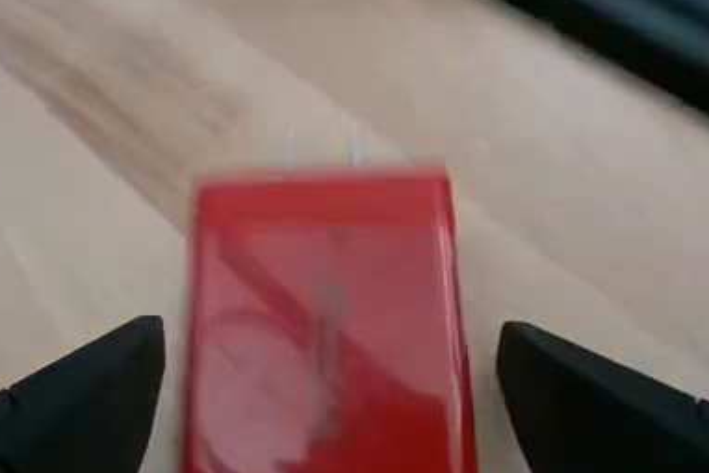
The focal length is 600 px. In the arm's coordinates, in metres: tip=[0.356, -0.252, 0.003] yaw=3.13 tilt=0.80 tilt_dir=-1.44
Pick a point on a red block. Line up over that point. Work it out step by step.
Red block: pixel (327, 342)
Spot straight below the gripper: (328, 344)
Error right in the image: about 0.001 m
Error up in the image: about -0.004 m
Image right, in the arm's axes = (cos(yaw), sin(yaw)) = (cos(3.13), sin(3.13)) = (-1.000, 0.012)
Image up, in the arm's axes = (-sin(yaw), cos(yaw)) = (-0.012, -1.000)
Move = error right * image right + error up * image up = 0.001 * (-1.000, 0.012) + (-0.004) * (-0.012, -1.000) = (-0.001, 0.004) m
Goal = tip + move = (0.356, -0.252) + (-0.001, 0.004) = (0.355, -0.248) m
Distance to move = sqrt((-0.001)^2 + 0.004^2) = 0.004 m
Lined up already (within 0.02 m)? 0.004 < 0.02, so yes
